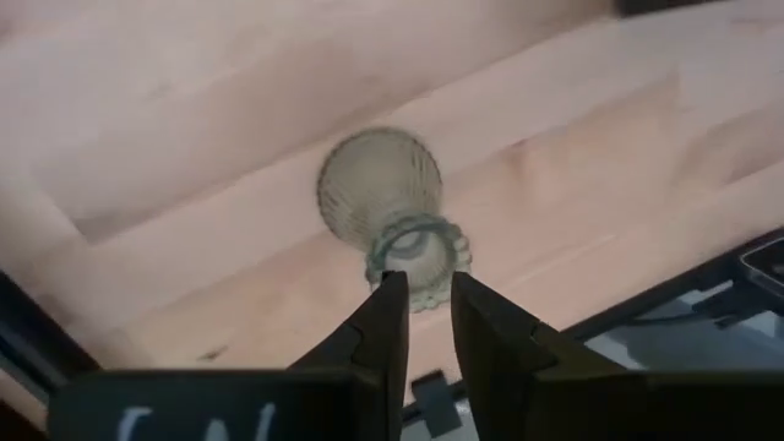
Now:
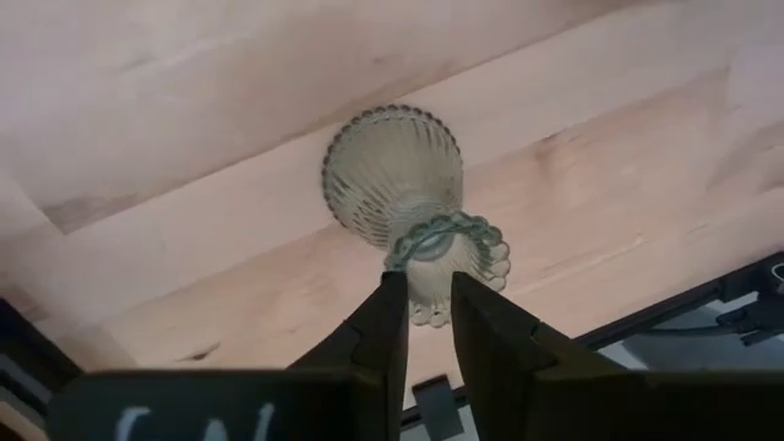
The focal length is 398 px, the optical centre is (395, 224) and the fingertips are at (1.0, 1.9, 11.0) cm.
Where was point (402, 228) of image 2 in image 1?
[377, 229]
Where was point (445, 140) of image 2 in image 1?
[422, 155]
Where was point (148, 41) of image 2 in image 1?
[168, 74]
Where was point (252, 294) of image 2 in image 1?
[257, 297]
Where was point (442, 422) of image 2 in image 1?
[441, 417]
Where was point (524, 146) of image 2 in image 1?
[495, 152]
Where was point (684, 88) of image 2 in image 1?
[637, 95]
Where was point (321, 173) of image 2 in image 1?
[316, 193]
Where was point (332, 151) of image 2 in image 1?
[324, 173]
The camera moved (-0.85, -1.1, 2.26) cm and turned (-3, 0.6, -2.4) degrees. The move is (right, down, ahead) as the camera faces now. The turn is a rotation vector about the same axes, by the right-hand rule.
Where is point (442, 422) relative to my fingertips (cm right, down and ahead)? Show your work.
Same point in image 1: (441, 417)
Lens distortion: small
Without the rotation = (441, 417) rotated by (3, -0.6, 2.4) degrees = (428, 393)
Shift in y = 393 - 422 = -29 px
Pixels from centre = 393 - 224 = 169 px
Depth = (focal length * move down - pixels from centre * move ahead) / shift = (398 * (-1.1) - 169 * 2.26) / (-29) = (-437.8 - 381.94) / (-29) = -819.74 / (-29) = 28.3 cm
Right of the camera = (x - centre x) * depth / focal length = (442 - 395) * 28.3 / 398 = 3.3 cm
Down from the camera = (y - centre y) * depth / focal length = (422 - 224) * 28.3 / 398 = 14.1 cm
From the fingertips = (right, down, depth) - fingertips = (3.3, 14.1, 28.3) - (1.0, 1.9, 11.0) = (2.3, 12.2, 17.3) cm
Between the fingers? no
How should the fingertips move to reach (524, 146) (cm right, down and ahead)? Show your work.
Same point in image 1: (495, 152)
Lens distortion: small
Without the rotation = (495, 152) rotated by (3, -0.6, 2.4) degrees = (495, 135)
Shift in x = 495 - 524 = -29 px
Pixels from centre = 495 - 395 = 100 px
Depth = (focal length * move right - pixels from centre * move ahead) / shift = (398 * (-0.85) - 100 * 2.26) / (-29) = (-338.3 - 226) / (-29) = -564.3 / (-29) = 19.5 cm
Right of the camera = (x - centre x) * depth / focal length = (524 - 395) * 19.5 / 398 = 6.3 cm
Down from the camera = (y - centre y) * depth / focal length = (146 - 224) * 19.5 / 398 = -3.8 cm
From the fingertips = (right, down, depth) - fingertips = (6.3, -3.8, 19.5) - (1.0, 1.9, 11.0) = (5.3, -5.7, 8.5) cm
Between the fingers? no
